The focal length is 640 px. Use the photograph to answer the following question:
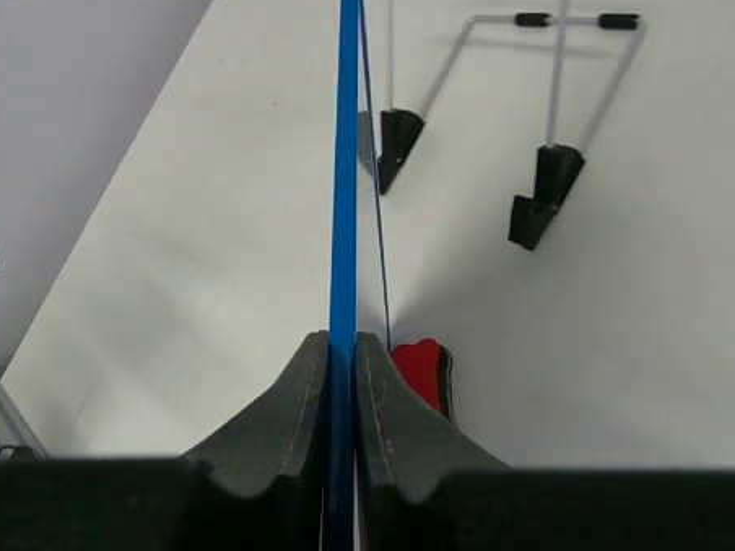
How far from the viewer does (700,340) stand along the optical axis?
34.6 centimetres

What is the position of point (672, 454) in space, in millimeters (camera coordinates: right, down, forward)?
(158, 93, 332)

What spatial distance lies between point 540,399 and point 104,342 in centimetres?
49.8

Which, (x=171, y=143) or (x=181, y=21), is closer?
(x=171, y=143)

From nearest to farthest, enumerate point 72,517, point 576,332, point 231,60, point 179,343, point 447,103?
point 72,517, point 576,332, point 447,103, point 179,343, point 231,60

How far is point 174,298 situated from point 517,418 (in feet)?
1.281

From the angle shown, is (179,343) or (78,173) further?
(78,173)

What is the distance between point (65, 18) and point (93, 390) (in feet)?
1.565

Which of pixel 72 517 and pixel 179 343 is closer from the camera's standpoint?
pixel 72 517

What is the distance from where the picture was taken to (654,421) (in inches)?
13.51

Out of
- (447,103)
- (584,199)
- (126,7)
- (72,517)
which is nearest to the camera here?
(72,517)

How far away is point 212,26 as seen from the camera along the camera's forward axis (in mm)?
829

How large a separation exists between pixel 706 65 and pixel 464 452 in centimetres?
41.4

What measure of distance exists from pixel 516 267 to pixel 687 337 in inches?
4.51

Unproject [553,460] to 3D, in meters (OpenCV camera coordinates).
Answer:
(0.106, 0.106, 0.365)

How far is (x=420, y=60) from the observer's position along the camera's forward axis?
0.560m

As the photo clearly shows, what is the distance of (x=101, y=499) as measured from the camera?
0.031 metres

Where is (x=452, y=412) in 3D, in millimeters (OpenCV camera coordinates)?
(55, 88, 412)

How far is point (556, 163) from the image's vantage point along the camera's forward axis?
40.3cm

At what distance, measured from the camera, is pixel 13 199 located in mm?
809

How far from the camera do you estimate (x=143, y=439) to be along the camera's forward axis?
58.4 cm

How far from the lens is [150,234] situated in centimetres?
71.9

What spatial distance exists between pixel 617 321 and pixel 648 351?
26mm
